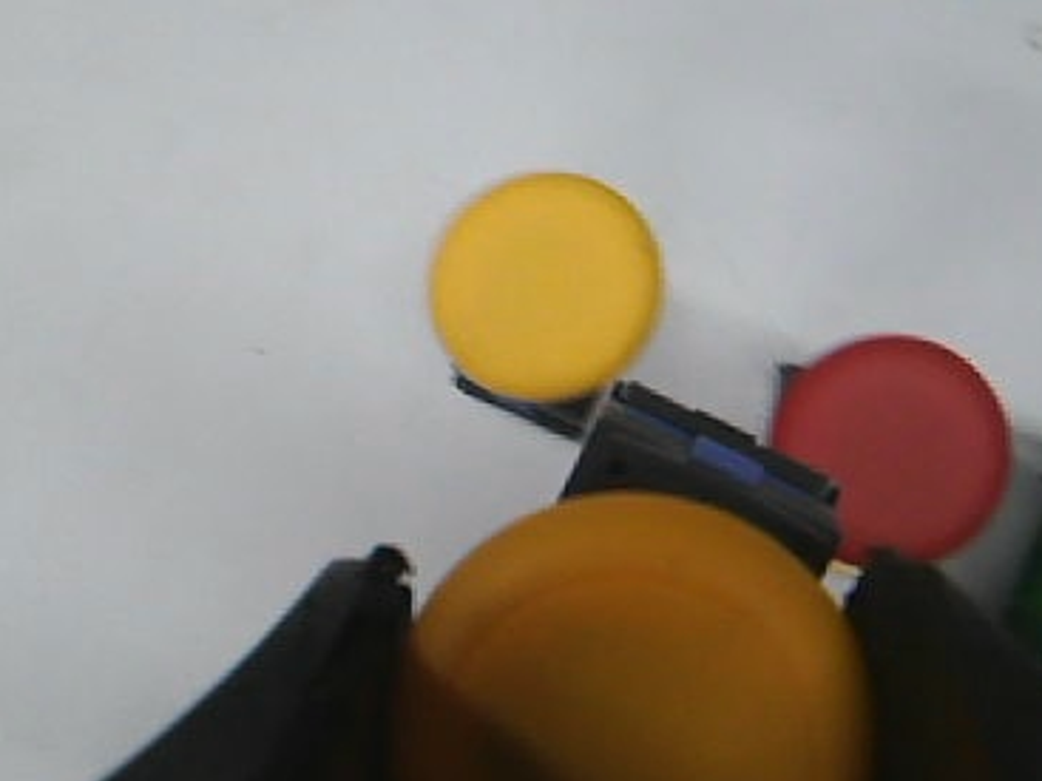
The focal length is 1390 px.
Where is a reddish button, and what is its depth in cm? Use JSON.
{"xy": [890, 413], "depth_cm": 21.9}
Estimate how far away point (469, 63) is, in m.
0.30
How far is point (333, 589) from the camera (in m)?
0.12
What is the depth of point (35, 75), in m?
0.30
